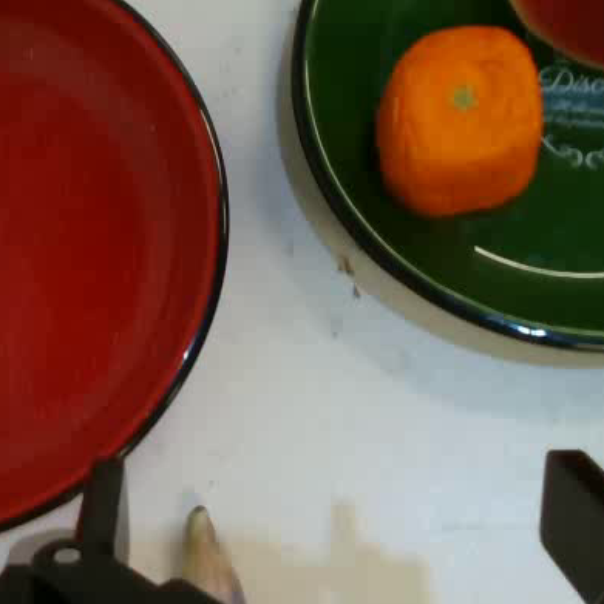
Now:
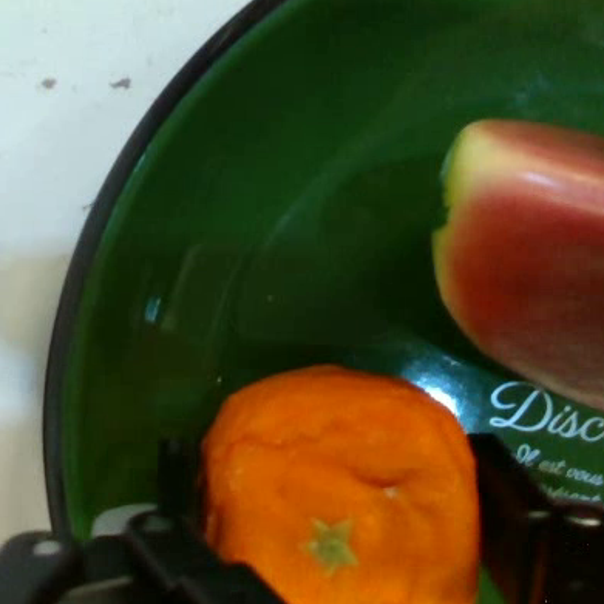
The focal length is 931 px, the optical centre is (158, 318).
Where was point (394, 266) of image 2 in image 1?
[473, 18]
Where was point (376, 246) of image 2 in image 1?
[461, 9]
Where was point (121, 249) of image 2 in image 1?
[322, 9]
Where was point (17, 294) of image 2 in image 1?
[256, 63]
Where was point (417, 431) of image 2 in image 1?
[500, 39]
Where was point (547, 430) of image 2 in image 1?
[572, 90]
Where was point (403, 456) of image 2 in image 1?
[494, 50]
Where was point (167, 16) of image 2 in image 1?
out of view
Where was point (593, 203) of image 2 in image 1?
out of view
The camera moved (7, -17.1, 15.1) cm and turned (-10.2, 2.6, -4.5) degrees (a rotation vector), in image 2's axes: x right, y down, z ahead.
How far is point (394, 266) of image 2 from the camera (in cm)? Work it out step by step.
Match in image 1: (473, 18)
Lens distortion: small
Without the rotation = (473, 18) rotated by (10.2, -2.6, 4.5) degrees = (479, -145)
Parallax in y = -145 - 266 = -411 px
Pixels from centre = -145 - 318 = -463 px
Depth = (focal length * move down - pixels from centre * move ahead) / parallax = (931 * (-17.1) - (-463) * 15.1) / (-411) = (-15920.1 - (-6991.3)) / (-411) = -8928.8 / (-411) = 21.7 cm
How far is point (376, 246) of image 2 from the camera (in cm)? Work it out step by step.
Match in image 1: (461, 9)
Lens distortion: small
Without the rotation = (461, 9) rotated by (10.2, -2.6, 4.5) degrees = (468, -157)
Parallax in y = -157 - 246 = -403 px
Pixels from centre = -157 - 318 = -475 px
Depth = (focal length * move down - pixels from centre * move ahead) / parallax = (931 * (-17.1) - (-475) * 15.1) / (-403) = (-15920.1 - (-7172.5)) / (-403) = -8747.6 / (-403) = 21.7 cm
